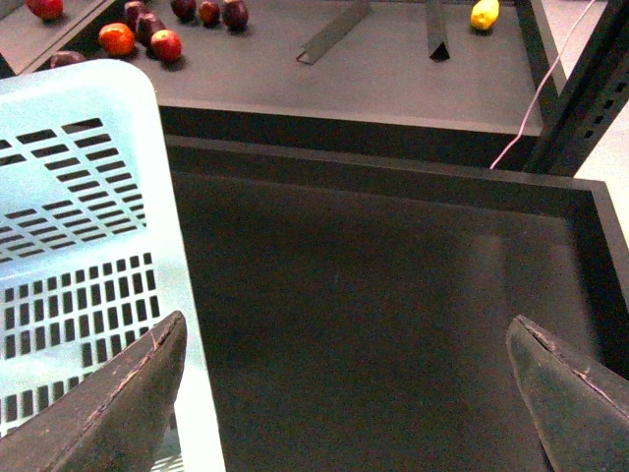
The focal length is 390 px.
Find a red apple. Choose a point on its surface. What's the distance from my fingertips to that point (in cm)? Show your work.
Where the fingertips would meet: at (345, 328), depth ≈ 10.0 cm
Red apple: at (164, 41), depth ≈ 98.9 cm
Ahead = object depth - fingertip depth = 98.9 - 10.0 = 88.9 cm
Right of the fingertips ≈ -39.1 cm
Down from the fingertips ≈ -52.9 cm
Total distance = sqrt(ahead^2 + right^2 + down^2) = sqrt(88.9^2 + (-39.1)^2 + (-52.9)^2) = 110.6 cm
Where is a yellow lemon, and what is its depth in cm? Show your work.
Position in the image: (486, 19)
Edges: (471, 15), (497, 15)
Apparent span = 497 - 471 = 26 px
Physical span ≈ 6.5 cm
Depth = focal length * physical span / apparent span = 390 * 6.5 / 26 = 97.5 cm
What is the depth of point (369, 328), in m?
0.560
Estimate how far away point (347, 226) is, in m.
0.672
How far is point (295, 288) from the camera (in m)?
0.604
